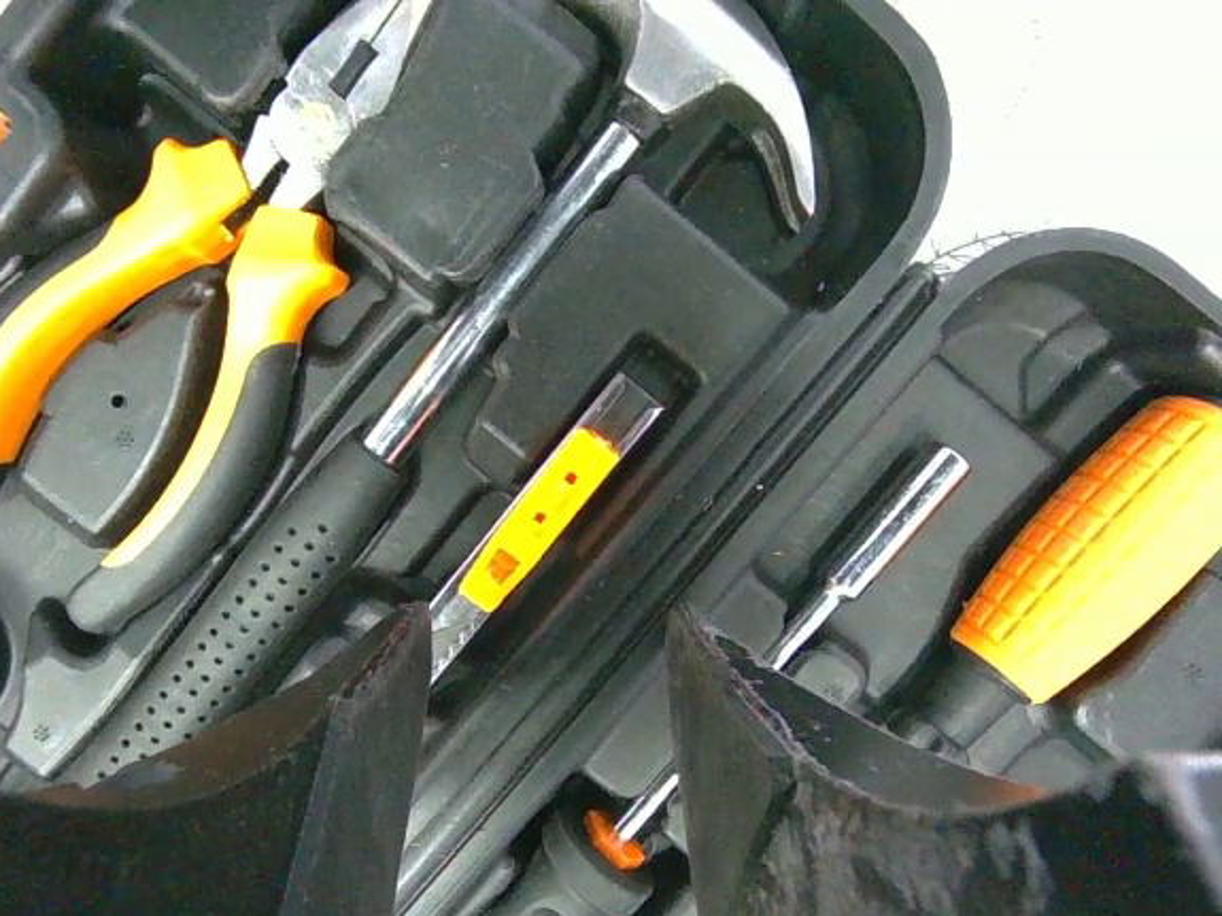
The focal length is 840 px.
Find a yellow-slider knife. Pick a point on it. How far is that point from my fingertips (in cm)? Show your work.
Where the fingertips would meet: at (545, 623), depth: about 14.9 cm
Yellow-slider knife: at (542, 511), depth: about 15.4 cm
Forward = object depth - fingertip depth = 15.4 - 14.9 = 0.5 cm
Right of the fingertips: about -0.1 cm
Down from the fingertips: about -2.0 cm
Total distance = sqrt(forward^2 + right^2 + down^2) = sqrt(0.5^2 + (-0.1)^2 + (-2.0)^2) = 2.1 cm
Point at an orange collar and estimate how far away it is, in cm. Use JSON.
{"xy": [606, 840], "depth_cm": 16.6}
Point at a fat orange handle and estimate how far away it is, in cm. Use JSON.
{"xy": [1095, 543], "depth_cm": 15.1}
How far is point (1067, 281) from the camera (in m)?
0.151
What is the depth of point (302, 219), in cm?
15.3
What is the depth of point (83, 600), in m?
0.162
